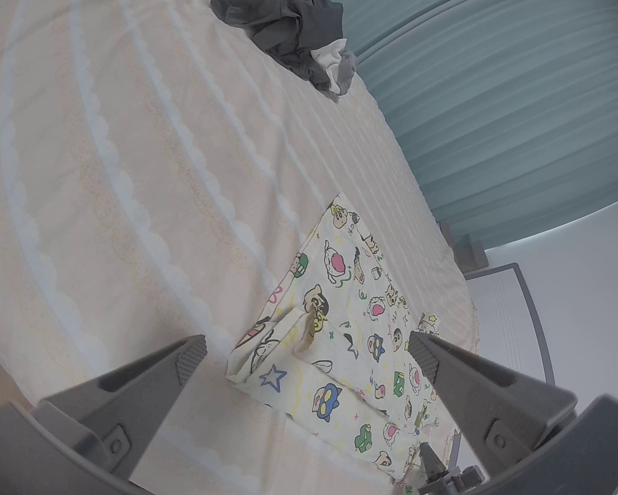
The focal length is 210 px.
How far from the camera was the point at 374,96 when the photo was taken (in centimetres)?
123.8

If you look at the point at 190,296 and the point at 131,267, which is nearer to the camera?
the point at 131,267

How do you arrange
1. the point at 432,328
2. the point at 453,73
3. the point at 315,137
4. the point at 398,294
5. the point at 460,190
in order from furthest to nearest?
the point at 460,190
the point at 453,73
the point at 432,328
the point at 398,294
the point at 315,137

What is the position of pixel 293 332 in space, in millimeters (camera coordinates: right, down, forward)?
(-13, 72, 177)

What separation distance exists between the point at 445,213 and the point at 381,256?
4.955 feet

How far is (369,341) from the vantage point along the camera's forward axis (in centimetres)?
31.0

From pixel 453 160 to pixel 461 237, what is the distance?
0.674 meters

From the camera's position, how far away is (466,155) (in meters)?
1.184

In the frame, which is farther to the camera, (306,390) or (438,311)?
(438,311)

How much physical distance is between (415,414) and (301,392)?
0.359 metres

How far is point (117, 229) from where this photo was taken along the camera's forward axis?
0.119m

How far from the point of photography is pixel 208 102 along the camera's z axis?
0.203 metres

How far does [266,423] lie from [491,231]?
197.3 centimetres

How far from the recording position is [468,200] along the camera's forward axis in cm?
137.6

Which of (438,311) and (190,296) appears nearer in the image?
(190,296)

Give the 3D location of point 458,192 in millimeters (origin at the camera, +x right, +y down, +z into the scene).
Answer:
(1098, -389, 1356)

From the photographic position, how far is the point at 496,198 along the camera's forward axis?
1.259 meters

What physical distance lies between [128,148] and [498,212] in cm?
199.9

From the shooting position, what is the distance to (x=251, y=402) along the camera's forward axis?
15.7 cm

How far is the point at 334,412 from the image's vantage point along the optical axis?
8.28 inches

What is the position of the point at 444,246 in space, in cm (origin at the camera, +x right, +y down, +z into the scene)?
(77.9, 0.4, 111.4)

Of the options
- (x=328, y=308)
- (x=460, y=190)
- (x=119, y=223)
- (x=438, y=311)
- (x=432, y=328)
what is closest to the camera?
(x=119, y=223)

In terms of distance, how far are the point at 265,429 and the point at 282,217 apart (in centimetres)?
21.7
